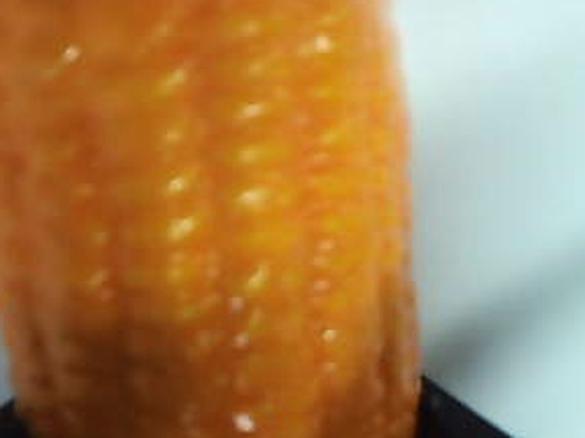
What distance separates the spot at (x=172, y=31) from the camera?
0.084m
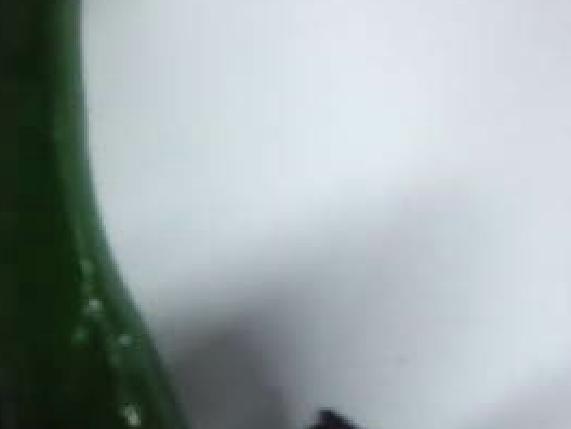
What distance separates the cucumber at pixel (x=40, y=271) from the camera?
0.118m
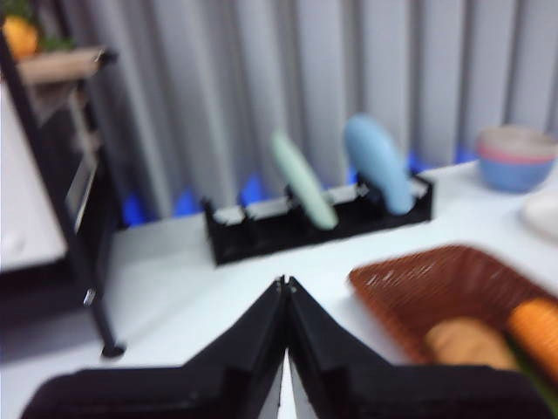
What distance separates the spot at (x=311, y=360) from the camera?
0.081m
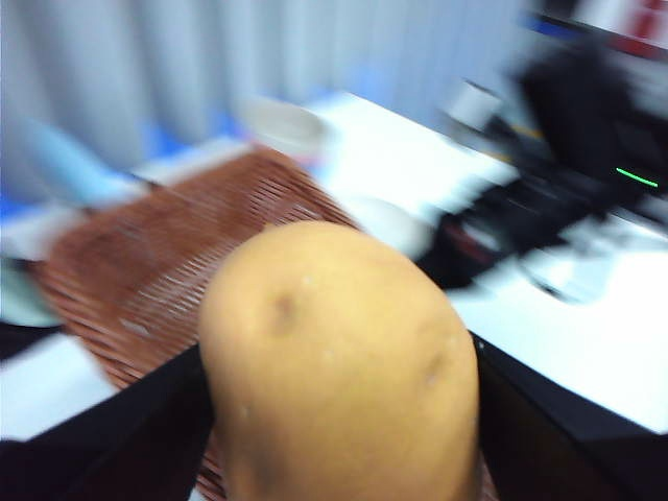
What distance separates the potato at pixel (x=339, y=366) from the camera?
0.083m
